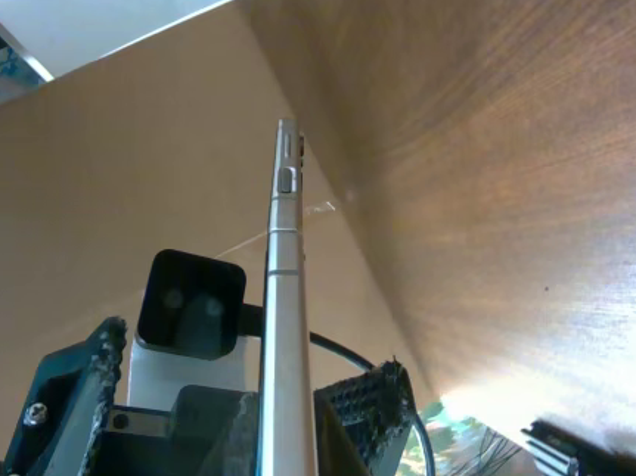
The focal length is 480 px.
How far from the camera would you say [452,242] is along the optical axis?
1.678ft

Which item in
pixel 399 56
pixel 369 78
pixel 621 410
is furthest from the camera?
pixel 369 78

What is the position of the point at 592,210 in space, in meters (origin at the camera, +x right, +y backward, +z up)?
(0.171, -0.307, 0.017)

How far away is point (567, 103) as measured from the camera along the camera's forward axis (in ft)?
0.942

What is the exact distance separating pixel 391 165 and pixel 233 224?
1.281 ft

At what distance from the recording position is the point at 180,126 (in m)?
0.868

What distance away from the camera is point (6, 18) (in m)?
0.670

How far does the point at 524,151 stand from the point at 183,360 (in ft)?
0.880

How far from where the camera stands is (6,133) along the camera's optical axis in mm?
826

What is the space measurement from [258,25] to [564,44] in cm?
65.6

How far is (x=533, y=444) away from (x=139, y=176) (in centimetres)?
72.7

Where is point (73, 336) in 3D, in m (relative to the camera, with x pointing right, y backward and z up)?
(-0.435, -0.823, -0.175)

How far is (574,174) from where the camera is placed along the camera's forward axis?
30.8 centimetres

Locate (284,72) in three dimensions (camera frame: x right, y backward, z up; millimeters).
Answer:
(-59, -811, 280)

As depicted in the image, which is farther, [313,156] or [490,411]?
[313,156]

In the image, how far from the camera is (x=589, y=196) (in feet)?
0.999

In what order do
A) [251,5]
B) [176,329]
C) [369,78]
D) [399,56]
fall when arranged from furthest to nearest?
[251,5]
[369,78]
[399,56]
[176,329]

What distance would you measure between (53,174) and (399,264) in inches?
24.56

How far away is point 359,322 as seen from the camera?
87.9 cm

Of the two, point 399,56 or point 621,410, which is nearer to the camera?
point 621,410

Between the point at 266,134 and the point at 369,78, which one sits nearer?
the point at 369,78

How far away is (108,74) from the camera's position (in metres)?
0.857

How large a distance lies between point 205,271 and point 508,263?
0.303 metres
